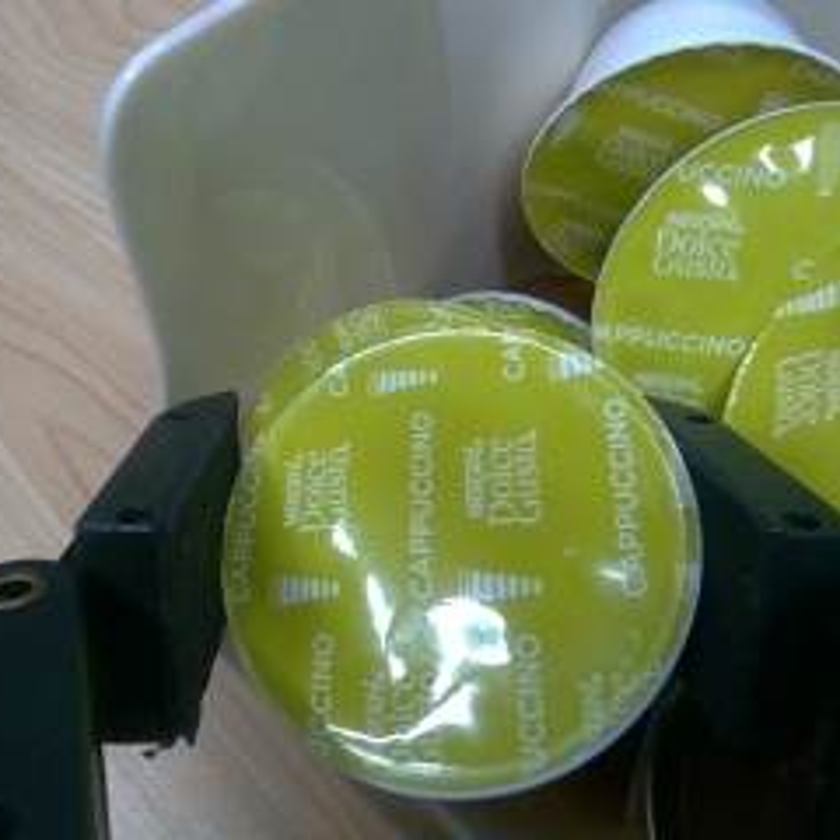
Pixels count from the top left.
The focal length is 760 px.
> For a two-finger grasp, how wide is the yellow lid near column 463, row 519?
Approx. 5.0 centimeters
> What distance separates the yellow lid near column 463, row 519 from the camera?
Approx. 8.1 centimeters
